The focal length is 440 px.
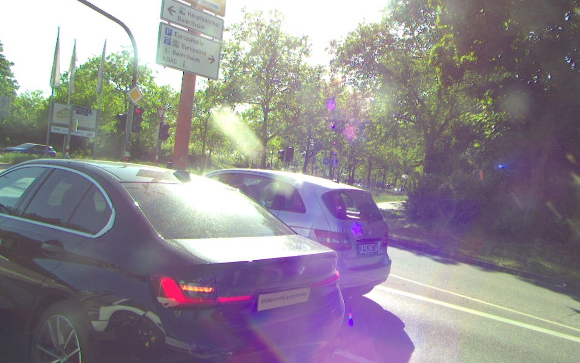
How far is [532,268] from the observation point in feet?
33.4

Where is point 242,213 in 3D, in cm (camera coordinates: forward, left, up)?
(340, 35, -23)

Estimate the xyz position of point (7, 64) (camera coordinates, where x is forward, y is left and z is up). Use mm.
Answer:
(61433, 36225, 14605)

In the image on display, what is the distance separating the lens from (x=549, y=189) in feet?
47.3

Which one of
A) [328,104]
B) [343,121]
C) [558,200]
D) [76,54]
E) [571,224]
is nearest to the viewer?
[571,224]

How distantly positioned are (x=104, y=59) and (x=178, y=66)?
27.2m

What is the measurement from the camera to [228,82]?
37.3 meters

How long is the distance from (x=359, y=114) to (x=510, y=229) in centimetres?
1767

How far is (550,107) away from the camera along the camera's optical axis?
11290 millimetres

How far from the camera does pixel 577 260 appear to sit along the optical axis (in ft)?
36.8

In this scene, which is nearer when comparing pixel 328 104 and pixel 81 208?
pixel 81 208

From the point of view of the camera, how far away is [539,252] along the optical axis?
1183cm

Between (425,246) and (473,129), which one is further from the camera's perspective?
(473,129)

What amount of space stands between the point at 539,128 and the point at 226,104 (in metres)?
29.1

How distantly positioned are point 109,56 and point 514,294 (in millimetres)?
40954

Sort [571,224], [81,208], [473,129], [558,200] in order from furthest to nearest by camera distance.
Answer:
[558,200], [473,129], [571,224], [81,208]

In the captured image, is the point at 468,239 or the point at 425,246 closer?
the point at 425,246

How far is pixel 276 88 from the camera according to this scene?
37497 millimetres

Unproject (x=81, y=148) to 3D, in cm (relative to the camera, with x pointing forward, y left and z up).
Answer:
(7207, 3197, 483)

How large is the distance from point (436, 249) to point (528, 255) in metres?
2.57

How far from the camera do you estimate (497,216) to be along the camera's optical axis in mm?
14763

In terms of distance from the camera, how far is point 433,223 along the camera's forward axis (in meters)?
16.3

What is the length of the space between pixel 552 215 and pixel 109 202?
1435cm
